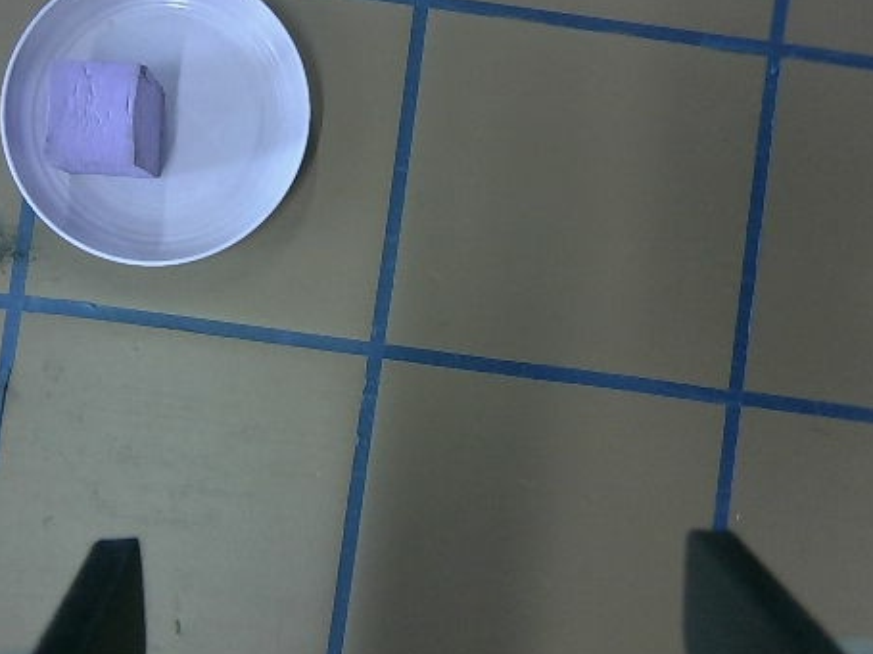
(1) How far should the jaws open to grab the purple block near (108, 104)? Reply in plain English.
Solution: Best guess: 2.9 in.
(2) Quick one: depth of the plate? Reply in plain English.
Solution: The plate sits about 23.5 in away.
